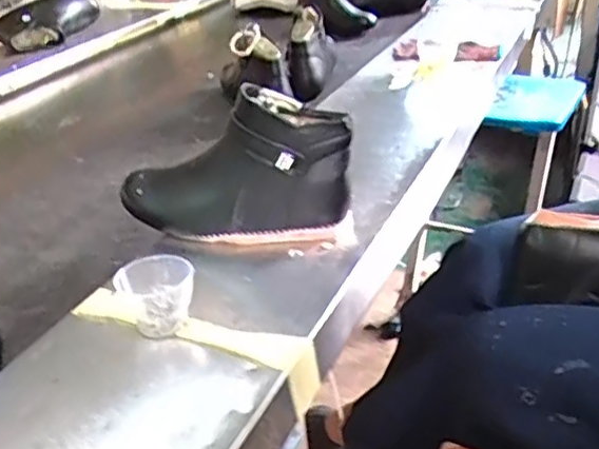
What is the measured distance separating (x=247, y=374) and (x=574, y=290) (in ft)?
1.450

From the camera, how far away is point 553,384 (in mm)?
719

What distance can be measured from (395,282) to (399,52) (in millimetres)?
531

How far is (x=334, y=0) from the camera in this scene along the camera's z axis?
60.91 inches

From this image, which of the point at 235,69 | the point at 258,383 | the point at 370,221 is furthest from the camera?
the point at 235,69

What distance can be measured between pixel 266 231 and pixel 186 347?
0.545 feet

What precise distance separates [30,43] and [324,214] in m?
1.010

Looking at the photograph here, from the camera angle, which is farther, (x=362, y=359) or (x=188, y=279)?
(x=362, y=359)

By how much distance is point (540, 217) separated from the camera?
2.573ft

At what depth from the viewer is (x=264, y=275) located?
0.670 meters

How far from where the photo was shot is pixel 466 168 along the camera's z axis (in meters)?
2.139

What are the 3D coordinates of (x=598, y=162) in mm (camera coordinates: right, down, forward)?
(702, -145, 1576)

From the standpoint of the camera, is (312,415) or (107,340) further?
(312,415)

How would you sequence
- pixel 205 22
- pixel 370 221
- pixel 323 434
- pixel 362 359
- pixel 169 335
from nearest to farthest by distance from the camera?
pixel 169 335
pixel 370 221
pixel 323 434
pixel 362 359
pixel 205 22

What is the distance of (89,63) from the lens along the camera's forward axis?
1.496 metres

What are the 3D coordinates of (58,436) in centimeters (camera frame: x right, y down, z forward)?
(-17.2, 15.1, 48.3)

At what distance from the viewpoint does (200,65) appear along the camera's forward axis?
179.5 centimetres

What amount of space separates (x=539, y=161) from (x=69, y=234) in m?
0.972

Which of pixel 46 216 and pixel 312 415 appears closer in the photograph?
pixel 46 216

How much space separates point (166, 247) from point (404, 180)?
0.941 feet

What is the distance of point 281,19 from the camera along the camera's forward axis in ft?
5.512

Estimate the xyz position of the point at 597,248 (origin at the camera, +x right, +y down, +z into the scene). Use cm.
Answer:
(33.6, 2.7, 75.8)

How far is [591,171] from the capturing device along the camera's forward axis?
1.557 metres
